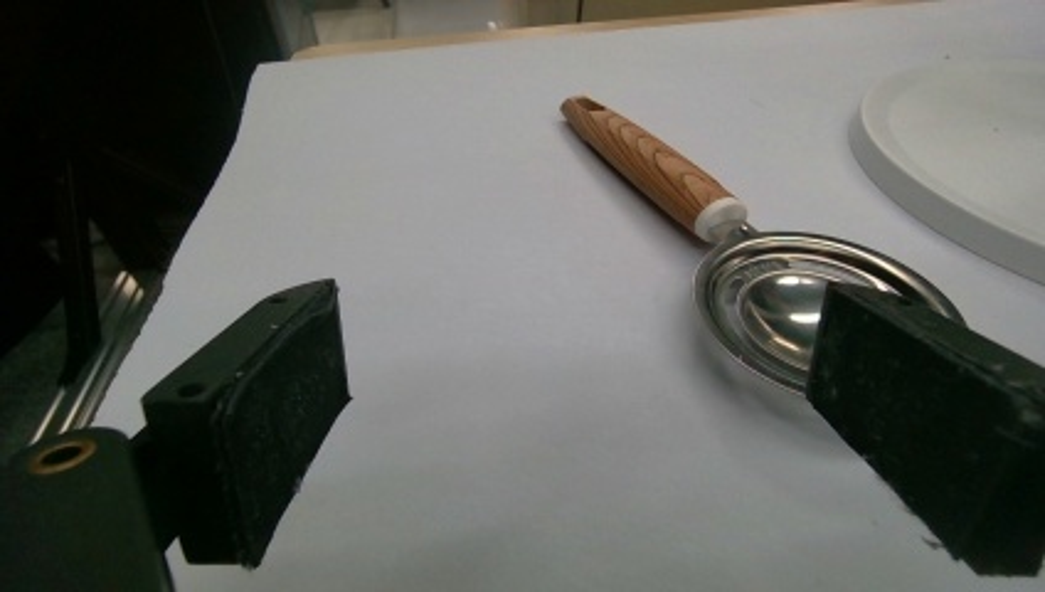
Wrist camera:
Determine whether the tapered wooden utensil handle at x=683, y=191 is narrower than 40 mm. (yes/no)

yes

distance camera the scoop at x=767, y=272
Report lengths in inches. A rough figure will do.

It's roughly 7 in from the lens.

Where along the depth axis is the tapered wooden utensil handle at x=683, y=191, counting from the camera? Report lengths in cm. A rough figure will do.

The tapered wooden utensil handle at x=683, y=191 sits about 19 cm away.

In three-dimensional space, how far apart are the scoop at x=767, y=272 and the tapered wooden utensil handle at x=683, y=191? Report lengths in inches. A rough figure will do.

I get 2 in.

